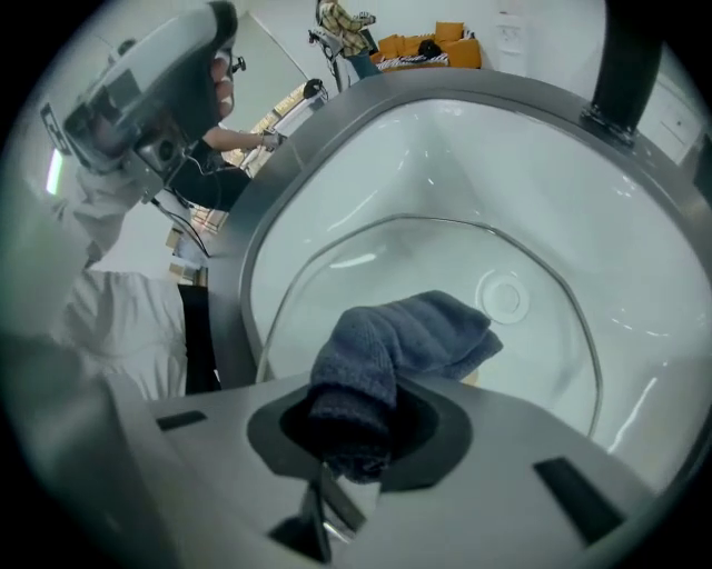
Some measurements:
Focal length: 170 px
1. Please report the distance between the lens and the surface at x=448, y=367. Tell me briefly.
Roughly 0.101 meters.
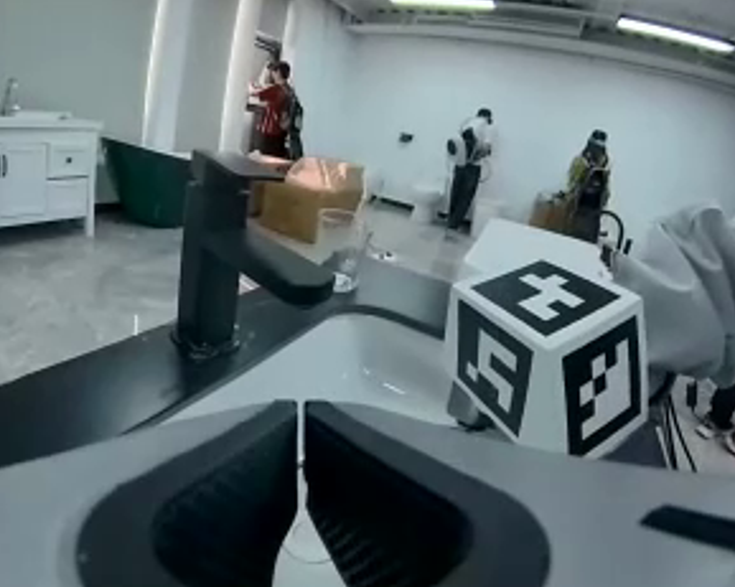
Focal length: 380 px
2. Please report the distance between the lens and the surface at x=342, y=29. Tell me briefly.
Roughly 4.256 meters.
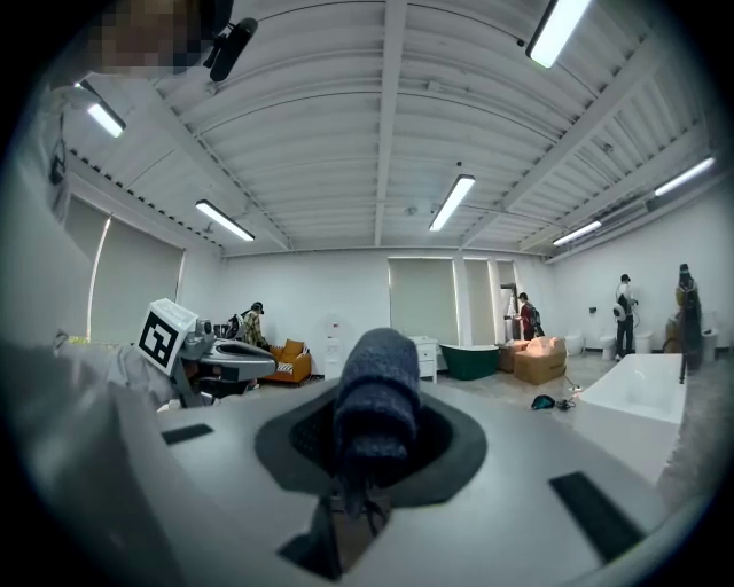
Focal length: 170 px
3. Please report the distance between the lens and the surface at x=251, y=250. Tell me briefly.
Roughly 3.359 meters.
